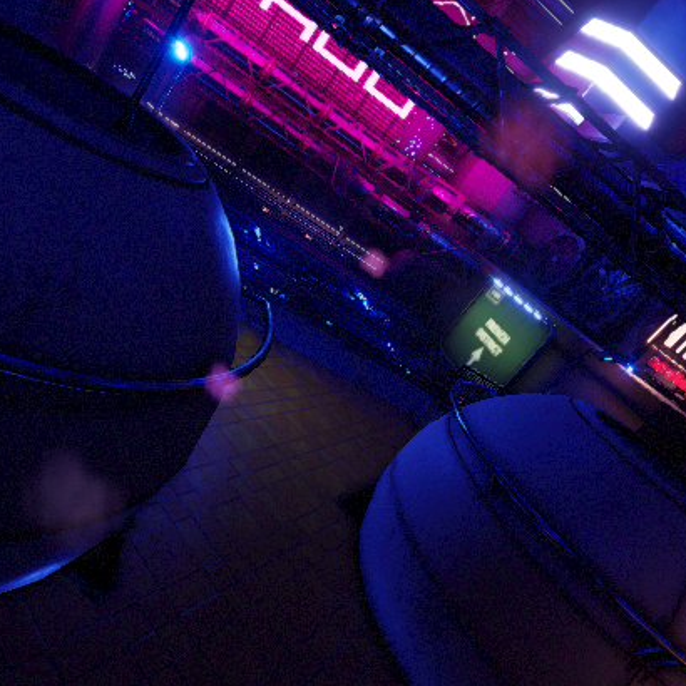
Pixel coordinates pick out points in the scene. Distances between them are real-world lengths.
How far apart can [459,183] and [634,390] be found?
2452 cm

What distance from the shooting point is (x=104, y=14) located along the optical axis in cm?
4283

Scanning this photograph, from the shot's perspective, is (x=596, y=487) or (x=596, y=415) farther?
(x=596, y=415)

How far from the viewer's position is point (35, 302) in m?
4.34

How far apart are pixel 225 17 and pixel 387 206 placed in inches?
730

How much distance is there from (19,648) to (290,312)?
16378 millimetres

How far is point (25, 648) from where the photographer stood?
601 cm

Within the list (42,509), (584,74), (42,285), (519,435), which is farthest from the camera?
(584,74)

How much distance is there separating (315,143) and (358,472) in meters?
31.0

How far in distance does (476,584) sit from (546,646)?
1172 mm

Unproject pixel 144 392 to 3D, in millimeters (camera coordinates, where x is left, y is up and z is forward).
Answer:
(1752, -422, 4630)

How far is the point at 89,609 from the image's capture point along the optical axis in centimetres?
682

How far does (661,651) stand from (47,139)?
31.1ft

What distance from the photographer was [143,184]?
5264mm

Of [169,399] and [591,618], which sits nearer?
[169,399]

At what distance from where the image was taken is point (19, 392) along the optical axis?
172 inches

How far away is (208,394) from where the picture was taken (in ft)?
21.9

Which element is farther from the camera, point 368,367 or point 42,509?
point 368,367

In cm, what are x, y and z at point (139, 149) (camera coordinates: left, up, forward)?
(218, 207, 548)

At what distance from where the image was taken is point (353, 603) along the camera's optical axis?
10.1 m

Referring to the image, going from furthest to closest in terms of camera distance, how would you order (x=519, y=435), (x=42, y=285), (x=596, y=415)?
(x=596, y=415) > (x=519, y=435) > (x=42, y=285)

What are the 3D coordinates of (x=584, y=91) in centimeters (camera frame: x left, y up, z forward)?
(-1686, 1779, 3784)

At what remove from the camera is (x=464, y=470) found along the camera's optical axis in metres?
9.76
